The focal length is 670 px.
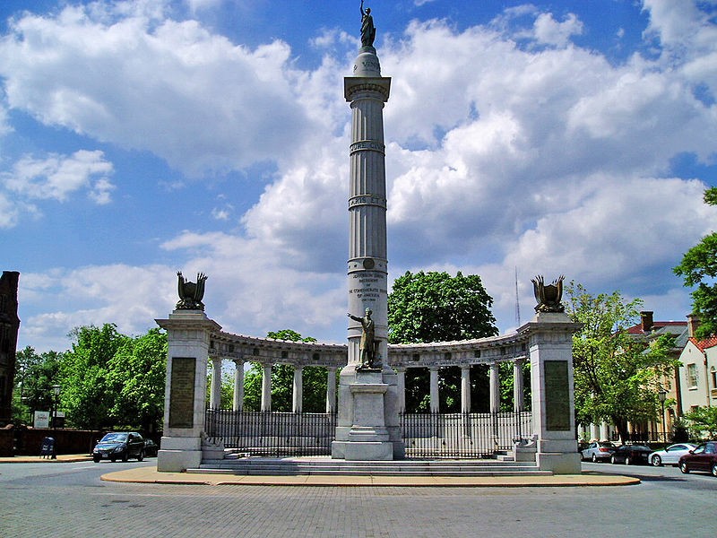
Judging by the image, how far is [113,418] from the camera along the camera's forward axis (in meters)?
58.2

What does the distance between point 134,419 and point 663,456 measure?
40.8 m

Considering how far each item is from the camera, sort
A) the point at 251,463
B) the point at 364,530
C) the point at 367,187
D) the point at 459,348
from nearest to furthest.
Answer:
the point at 364,530 → the point at 251,463 → the point at 367,187 → the point at 459,348

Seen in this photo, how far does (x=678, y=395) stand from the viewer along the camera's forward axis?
55.3 m

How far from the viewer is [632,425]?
57906mm

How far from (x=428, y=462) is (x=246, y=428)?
1295 centimetres

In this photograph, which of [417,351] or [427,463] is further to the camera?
[417,351]

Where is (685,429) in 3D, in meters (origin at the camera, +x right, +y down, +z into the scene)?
(24.34, 11.98, 49.91)

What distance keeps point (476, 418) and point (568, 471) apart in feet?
42.5

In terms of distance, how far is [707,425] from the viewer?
38.9m

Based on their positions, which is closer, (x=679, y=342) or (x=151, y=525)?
(x=151, y=525)

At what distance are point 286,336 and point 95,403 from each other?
58.3 ft

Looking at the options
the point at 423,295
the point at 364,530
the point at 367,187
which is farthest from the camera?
the point at 423,295

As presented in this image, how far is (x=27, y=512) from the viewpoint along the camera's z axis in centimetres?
1428

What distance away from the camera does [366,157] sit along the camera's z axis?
102ft

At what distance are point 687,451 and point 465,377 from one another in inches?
499

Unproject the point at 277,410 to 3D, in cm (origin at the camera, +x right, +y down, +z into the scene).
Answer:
(-722, 1256, 5962)

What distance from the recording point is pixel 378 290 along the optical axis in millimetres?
29516

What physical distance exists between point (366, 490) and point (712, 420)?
2477 cm

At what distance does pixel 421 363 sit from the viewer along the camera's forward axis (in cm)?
4266

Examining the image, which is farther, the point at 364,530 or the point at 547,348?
the point at 547,348

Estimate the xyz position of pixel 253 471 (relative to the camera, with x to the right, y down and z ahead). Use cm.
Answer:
(-375, 720, 2388)

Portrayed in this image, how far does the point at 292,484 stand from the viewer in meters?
21.0
